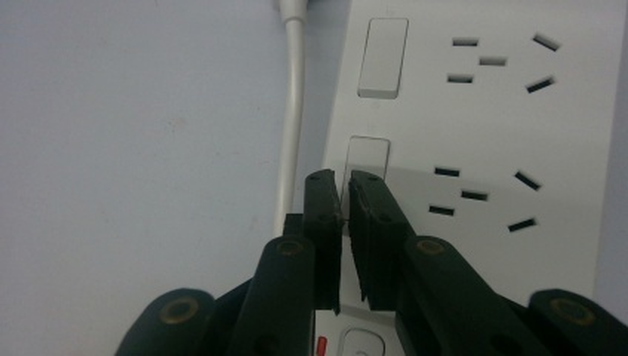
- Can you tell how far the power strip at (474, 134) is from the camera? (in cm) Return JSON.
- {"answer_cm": 10.4}
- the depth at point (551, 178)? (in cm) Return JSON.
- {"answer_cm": 9.6}
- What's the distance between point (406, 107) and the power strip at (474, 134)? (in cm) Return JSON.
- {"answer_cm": 2.4}
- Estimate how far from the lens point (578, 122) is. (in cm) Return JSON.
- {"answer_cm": 9.6}
